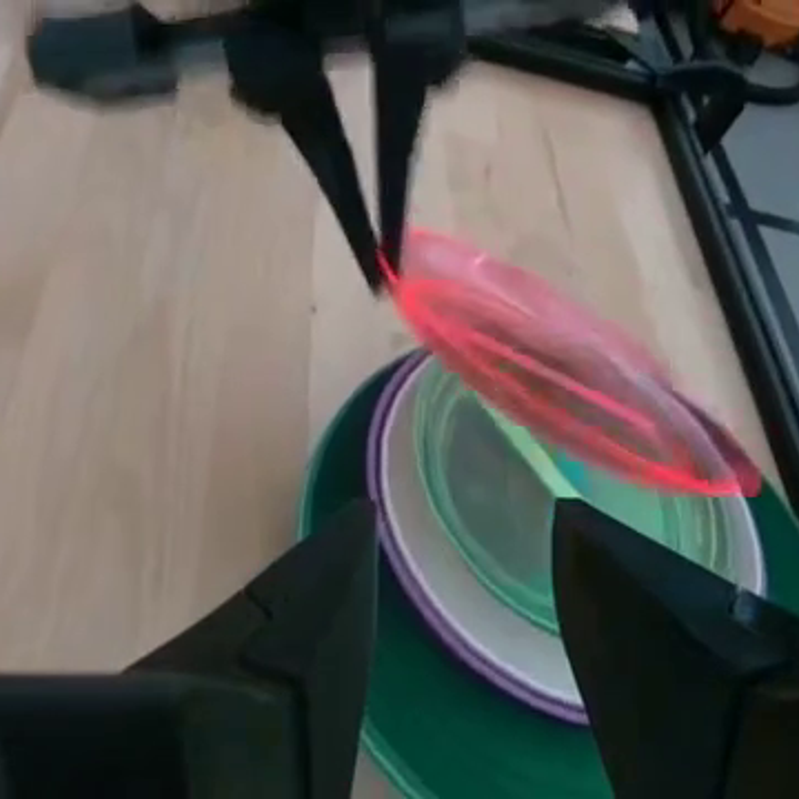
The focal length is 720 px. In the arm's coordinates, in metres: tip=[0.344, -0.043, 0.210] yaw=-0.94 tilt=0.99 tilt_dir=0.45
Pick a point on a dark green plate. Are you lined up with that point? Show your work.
Dark green plate: at (460, 742)
Spot straight below the gripper: (272, 751)
Offset right in the picture ≈ 0.060 m
Offset up in the picture ≈ -0.001 m
Picture right, in the arm's axes = (cos(yaw), sin(yaw)) = (cos(-0.94), sin(-0.94)) = (0.590, -0.808)
Picture up, in the arm's axes = (-sin(yaw), cos(yaw)) = (0.808, 0.590)
Move = offset right × picture right + offset up × picture up = 0.060 × (0.590, -0.808) + (-0.001) × (0.808, 0.590) = (0.035, -0.049) m
New position = tip + move = (0.344, -0.043) + (0.035, -0.049) = (0.379, -0.092) m
Distance to move = √(0.035² + (-0.049)²) = 0.060 m
Lined up (within 0.02 m)? 0.060 ≥ 0.02, so no
